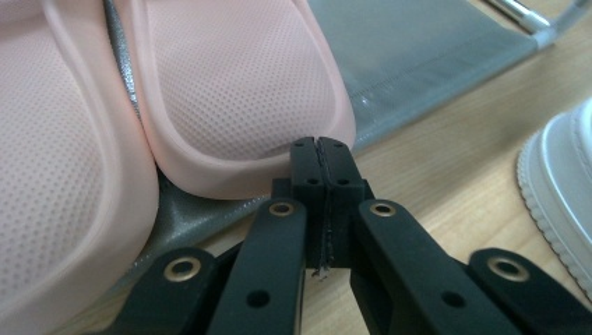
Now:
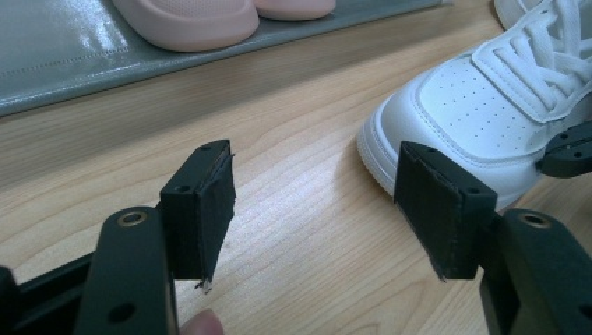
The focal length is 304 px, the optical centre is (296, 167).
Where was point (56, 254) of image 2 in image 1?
out of view
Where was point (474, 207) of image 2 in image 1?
on the gripper
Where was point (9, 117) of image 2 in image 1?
out of view
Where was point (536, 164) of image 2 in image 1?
moved
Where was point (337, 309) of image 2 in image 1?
out of view
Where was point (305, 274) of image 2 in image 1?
out of view
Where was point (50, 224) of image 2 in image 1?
out of view
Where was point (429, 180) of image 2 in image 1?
on the gripper
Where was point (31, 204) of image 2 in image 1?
out of view
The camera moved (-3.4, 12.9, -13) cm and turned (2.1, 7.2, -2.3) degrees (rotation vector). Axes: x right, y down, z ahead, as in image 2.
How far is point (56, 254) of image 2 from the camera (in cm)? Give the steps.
Same point in image 1: out of view, so can't triangulate
Depth by eye ≈ 13.5 cm
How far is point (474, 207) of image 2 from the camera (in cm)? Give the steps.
Same point in image 1: it moves with the camera, so can't triangulate
Depth by eye ≈ 7.6 cm
